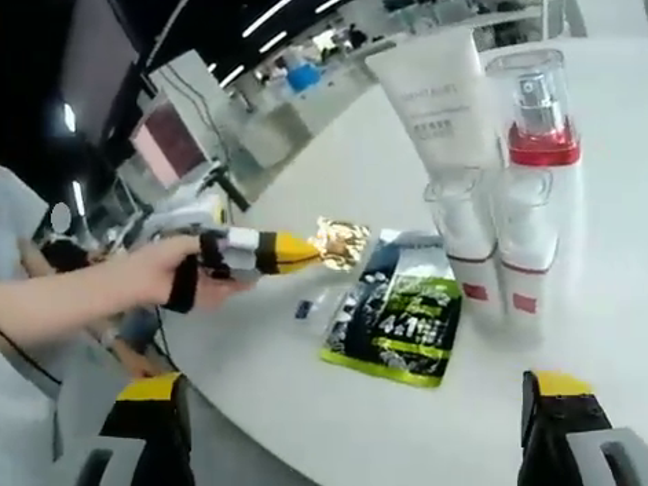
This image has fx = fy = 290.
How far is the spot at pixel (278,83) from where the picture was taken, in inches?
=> 120.5 in
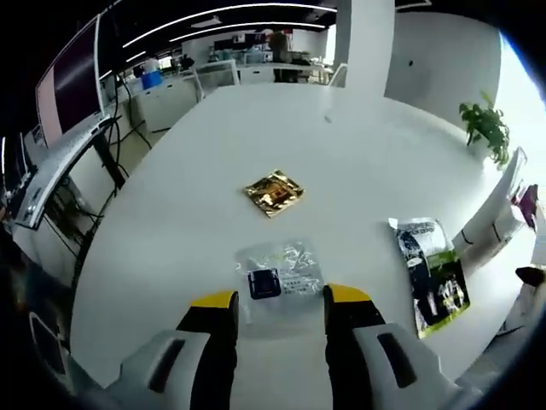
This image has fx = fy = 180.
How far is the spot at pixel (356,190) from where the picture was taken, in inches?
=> 9.7 in
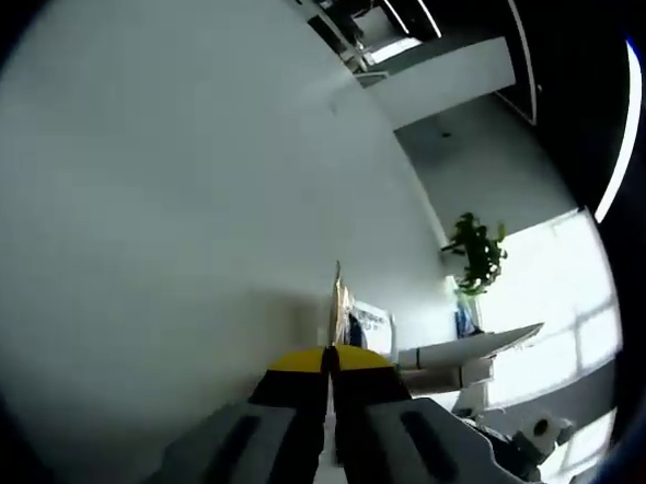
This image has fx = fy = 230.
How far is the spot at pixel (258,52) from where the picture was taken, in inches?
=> 8.7 in
